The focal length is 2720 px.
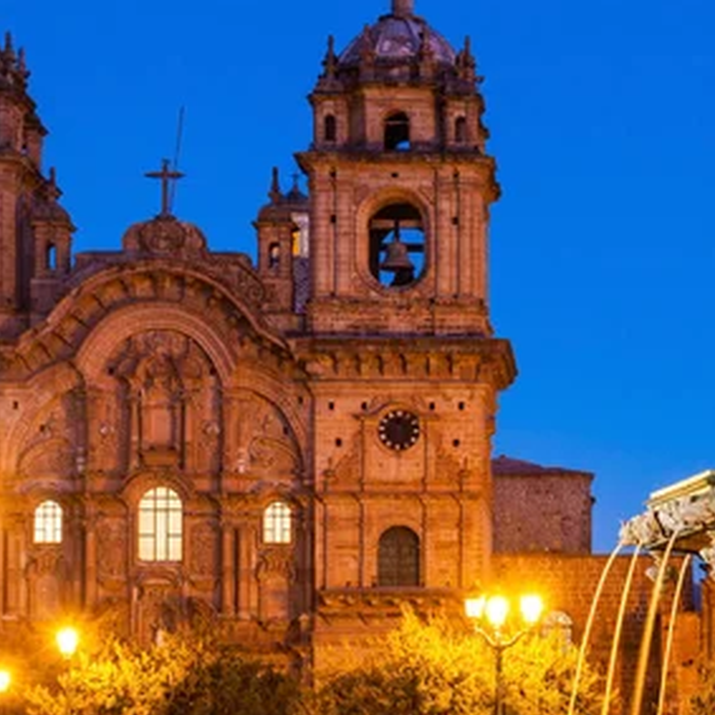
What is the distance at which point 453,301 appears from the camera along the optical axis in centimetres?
5998

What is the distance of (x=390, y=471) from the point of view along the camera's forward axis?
5967 cm

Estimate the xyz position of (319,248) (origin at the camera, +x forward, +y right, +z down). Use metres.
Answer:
(60.42, -0.83, -2.40)

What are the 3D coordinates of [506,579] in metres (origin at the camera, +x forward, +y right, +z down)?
(60.48, 3.32, 4.96)

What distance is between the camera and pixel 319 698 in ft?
136

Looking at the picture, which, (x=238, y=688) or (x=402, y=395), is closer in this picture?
(x=238, y=688)

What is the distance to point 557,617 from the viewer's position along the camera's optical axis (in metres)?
59.3

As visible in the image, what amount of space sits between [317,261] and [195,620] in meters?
8.89

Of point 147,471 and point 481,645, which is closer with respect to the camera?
point 481,645

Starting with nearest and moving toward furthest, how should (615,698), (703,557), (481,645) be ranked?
(703,557) → (481,645) → (615,698)

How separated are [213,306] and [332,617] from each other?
7497 mm

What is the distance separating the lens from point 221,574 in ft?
197

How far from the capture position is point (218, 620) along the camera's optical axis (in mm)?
58375

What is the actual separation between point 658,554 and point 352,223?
1761 inches

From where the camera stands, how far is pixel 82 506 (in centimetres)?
6091

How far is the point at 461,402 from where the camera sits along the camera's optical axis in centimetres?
5966

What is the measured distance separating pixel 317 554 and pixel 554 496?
552 inches

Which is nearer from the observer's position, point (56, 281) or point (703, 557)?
point (703, 557)

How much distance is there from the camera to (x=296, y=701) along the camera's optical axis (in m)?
44.7

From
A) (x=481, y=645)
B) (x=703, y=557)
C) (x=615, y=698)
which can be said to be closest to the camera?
(x=703, y=557)

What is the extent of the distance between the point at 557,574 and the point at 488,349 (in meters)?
5.63

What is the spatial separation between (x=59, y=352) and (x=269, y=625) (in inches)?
308

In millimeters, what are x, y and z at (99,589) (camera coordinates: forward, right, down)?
(60376, -5700, 5146)
